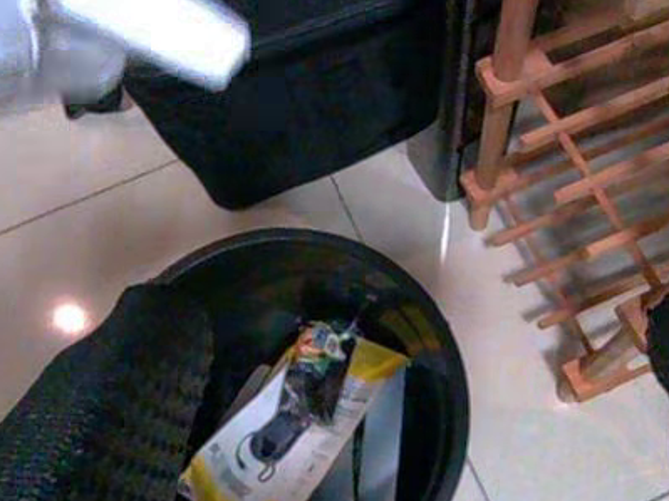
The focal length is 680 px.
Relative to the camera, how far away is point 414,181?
76.5cm

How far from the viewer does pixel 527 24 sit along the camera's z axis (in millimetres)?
421

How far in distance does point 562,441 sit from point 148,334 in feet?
2.068

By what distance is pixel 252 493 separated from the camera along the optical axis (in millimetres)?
529

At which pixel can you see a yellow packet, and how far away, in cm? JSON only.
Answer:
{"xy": [284, 443], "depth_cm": 55.1}

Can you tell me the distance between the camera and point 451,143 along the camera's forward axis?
62.8 cm

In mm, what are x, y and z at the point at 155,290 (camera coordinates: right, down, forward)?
(-24, 5, 94)

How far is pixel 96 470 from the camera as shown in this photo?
68 millimetres

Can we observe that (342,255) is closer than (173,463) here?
No

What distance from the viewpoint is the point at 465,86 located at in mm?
534

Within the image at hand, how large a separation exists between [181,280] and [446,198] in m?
0.350

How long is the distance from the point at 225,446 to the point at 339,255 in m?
0.182

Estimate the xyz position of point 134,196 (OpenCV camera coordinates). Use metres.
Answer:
(-0.224, -0.062, 0.799)

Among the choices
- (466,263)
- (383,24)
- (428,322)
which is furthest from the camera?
(466,263)

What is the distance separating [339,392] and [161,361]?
490 mm

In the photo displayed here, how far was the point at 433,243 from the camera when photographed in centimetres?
73.5

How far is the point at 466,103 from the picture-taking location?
1.835ft

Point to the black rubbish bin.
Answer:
[436,416]

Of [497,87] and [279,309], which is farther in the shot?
[279,309]
